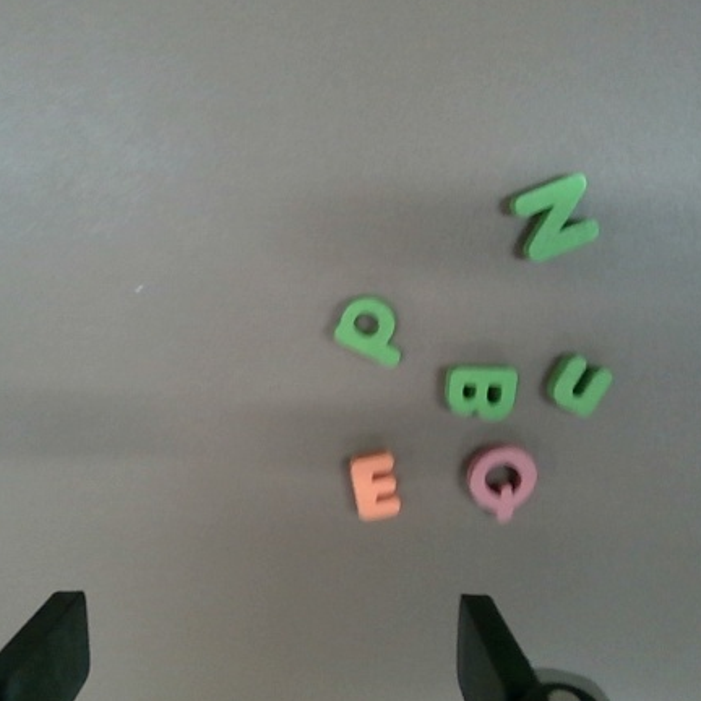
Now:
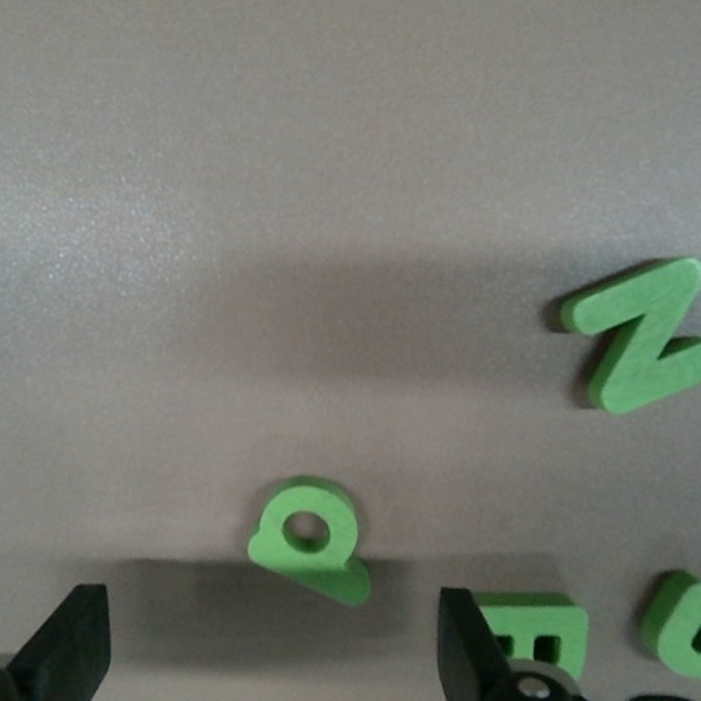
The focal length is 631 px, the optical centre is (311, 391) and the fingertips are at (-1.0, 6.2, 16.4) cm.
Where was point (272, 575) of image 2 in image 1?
[346, 350]
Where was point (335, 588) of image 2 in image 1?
[380, 358]
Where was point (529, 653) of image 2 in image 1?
[485, 396]
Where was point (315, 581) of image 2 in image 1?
[369, 354]
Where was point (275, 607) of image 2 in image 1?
[345, 370]
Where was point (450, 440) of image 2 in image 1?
[445, 276]
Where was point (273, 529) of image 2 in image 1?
[348, 323]
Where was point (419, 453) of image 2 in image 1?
[428, 283]
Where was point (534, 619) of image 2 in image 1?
[488, 375]
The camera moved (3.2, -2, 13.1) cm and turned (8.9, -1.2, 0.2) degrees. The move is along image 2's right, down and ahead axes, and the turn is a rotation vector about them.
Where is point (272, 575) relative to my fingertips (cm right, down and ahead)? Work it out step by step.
Same point in image 1: (346, 350)
Lens distortion: small
With the camera's turn undone = (346, 350) rotated by (-8.9, 1.2, -0.2) degrees = (359, 448)
Shift in y = 448 - 575 = -127 px
Pixels from centre = 448 - 391 = 57 px
Depth = (focal length * move down - pixels from centre * move ahead) / shift = (631 * (-2) - 57 * 13.1) / (-127) = (-1262 - 746.7) / (-127) = -2008.7 / (-127) = 15.8 cm
Right of the camera = (x - centre x) * depth / focal length = (272 - 311) * 15.8 / 631 = -1.0 cm
Down from the camera = (y - centre y) * depth / focal length = (575 - 391) * 15.8 / 631 = 4.6 cm
Offset = (right, down, depth) - fingertips = (-1.0, 4.6, 15.8) - (-1.0, 6.2, 16.4) = (0.0, -1.6, -0.6) cm
Between the fingers? maybe
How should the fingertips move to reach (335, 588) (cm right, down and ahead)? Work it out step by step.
Same point in image 1: (380, 358)
Lens distortion: small
With the camera's turn undone = (380, 358) rotated by (-8.9, 1.2, -0.2) degrees = (394, 456)
Shift in y = 456 - 588 = -132 px
Pixels from centre = 456 - 391 = 65 px
Depth = (focal length * move down - pixels from centre * move ahead) / shift = (631 * (-2) - 65 * 13.1) / (-132) = (-1262 - 851.5) / (-132) = -2113.5 / (-132) = 16.0 cm
Right of the camera = (x - centre x) * depth / focal length = (335 - 311) * 16.0 / 631 = 0.6 cm
Down from the camera = (y - centre y) * depth / focal length = (588 - 391) * 16.0 / 631 = 5.0 cm
Offset = (right, down, depth) - fingertips = (0.6, 5.0, 16.0) - (-1.0, 6.2, 16.4) = (1.6, -1.2, -0.4) cm
Between the fingers? maybe
